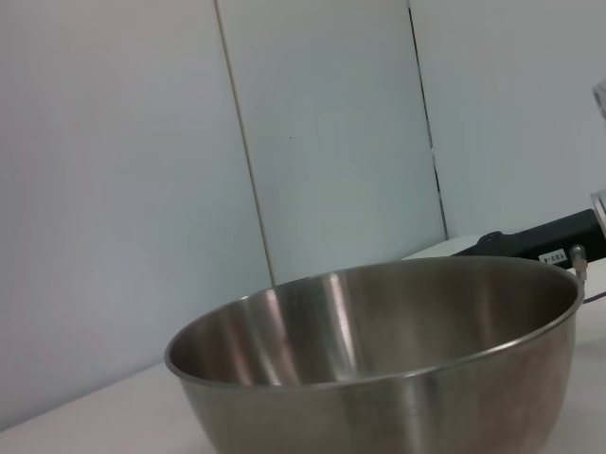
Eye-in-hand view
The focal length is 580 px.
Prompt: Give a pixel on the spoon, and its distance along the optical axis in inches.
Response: I can't tell, because I don't see any spoon.

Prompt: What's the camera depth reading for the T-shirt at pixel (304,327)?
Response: I can't find the T-shirt in this picture.

Prompt: How much distance lies between the spot at (410,16) and the spot at (228,288), point to point?
Response: 19 inches

Prompt: What's the camera's distance to the spot at (260,51)?
Response: 26 inches

